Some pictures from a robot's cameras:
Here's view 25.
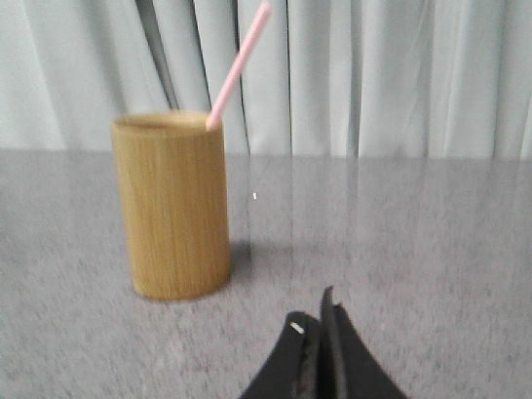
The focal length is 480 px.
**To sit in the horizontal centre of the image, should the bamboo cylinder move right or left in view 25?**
Right

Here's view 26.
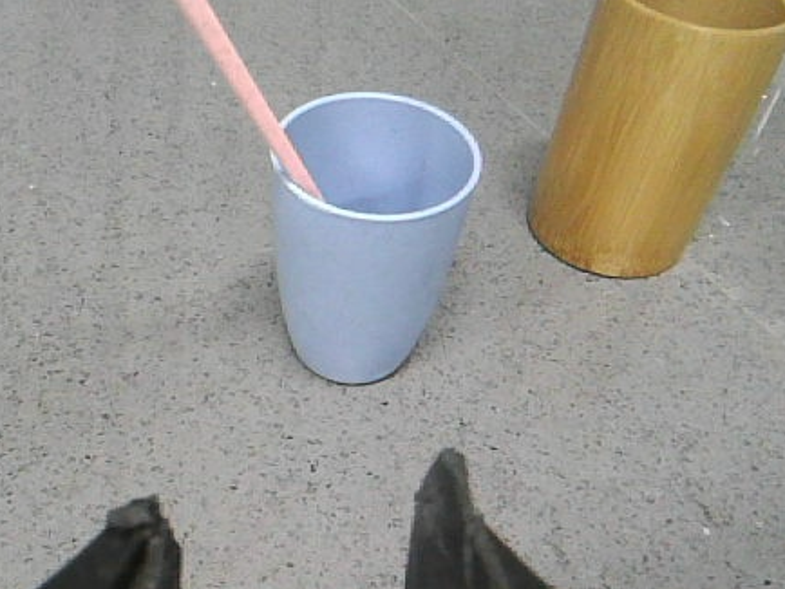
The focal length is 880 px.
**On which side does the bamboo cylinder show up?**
Right

